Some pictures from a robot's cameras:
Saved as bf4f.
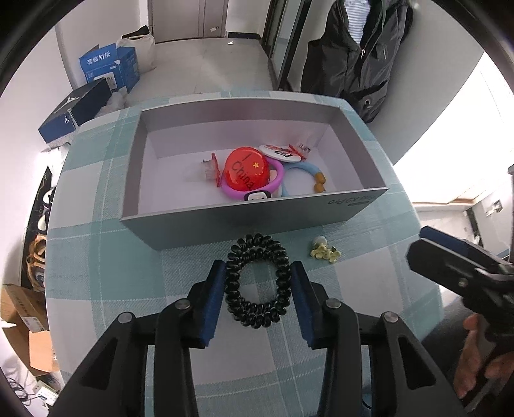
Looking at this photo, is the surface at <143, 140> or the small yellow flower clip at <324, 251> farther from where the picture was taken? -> The small yellow flower clip at <324, 251> is deeper.
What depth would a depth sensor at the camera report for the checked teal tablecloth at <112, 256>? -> About 131 mm.
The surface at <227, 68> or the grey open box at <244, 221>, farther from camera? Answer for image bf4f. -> The surface at <227, 68> is farther.
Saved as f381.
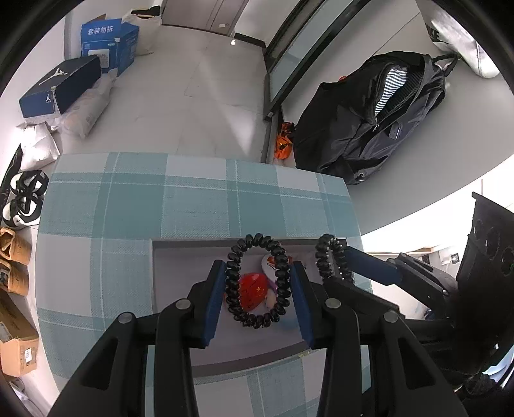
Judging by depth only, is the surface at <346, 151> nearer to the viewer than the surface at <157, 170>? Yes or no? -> no
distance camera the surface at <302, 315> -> Approximately 82 mm.
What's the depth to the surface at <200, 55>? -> Its depth is about 1032 mm.
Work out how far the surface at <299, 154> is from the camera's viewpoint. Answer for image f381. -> The depth is 519 mm.
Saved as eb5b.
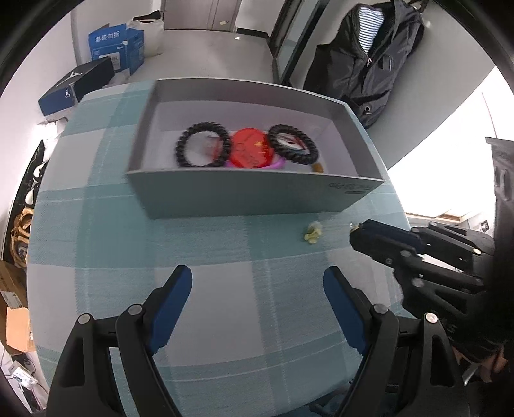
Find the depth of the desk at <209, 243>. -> About 143 mm.
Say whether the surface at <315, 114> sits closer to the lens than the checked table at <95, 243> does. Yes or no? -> no
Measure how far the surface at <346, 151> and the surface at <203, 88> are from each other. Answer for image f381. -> It's about 904 mm.
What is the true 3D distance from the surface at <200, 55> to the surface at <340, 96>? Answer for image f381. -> Just about 1292 mm.
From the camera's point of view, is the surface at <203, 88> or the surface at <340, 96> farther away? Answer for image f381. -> The surface at <203, 88>, I'd say.
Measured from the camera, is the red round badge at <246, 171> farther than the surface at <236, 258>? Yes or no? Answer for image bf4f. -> yes
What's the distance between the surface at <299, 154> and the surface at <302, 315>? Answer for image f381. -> I'd say 500 mm.
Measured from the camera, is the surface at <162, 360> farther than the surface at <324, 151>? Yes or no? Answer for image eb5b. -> no
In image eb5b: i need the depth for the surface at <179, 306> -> The camera is 88 mm from the surface at <179, 306>.
